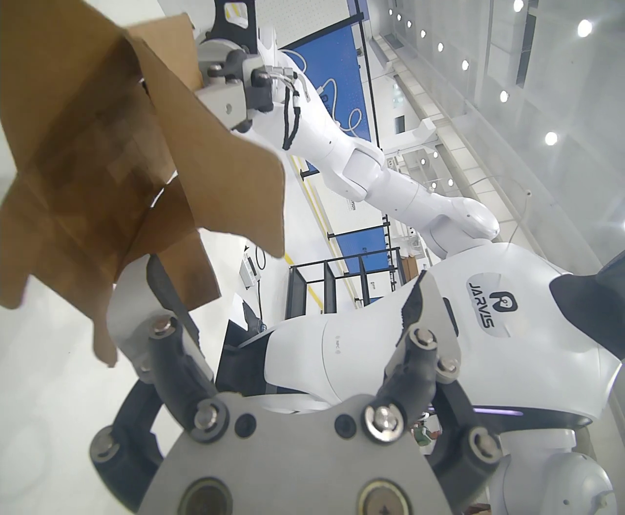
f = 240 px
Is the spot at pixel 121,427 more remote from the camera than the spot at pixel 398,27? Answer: nope
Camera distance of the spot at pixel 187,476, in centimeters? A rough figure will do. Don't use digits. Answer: five centimetres
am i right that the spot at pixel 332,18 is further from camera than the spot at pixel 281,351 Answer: yep
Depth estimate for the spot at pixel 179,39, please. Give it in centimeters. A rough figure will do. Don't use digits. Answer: ten centimetres
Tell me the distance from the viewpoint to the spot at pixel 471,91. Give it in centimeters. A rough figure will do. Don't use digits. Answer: four hundred nine centimetres
